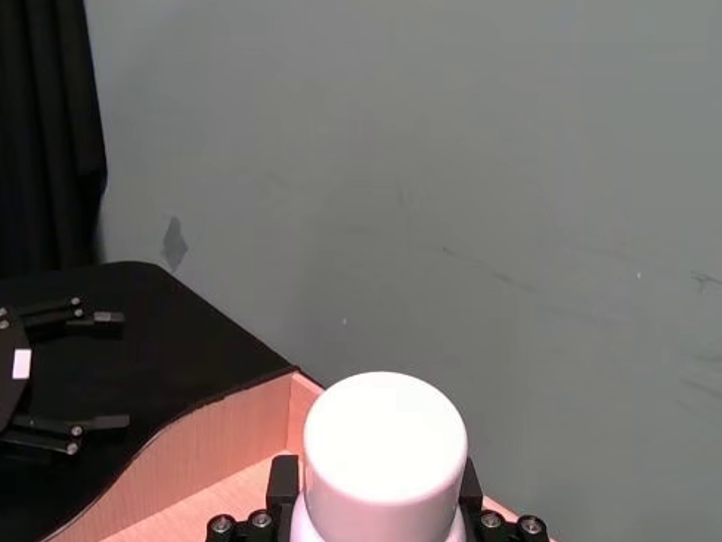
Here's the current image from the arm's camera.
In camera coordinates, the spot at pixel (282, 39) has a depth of 53.7 centimetres.
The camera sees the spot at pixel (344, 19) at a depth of 47.5 centimetres.
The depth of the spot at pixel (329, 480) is 11.3 centimetres.
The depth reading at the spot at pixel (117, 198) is 89.0 centimetres.
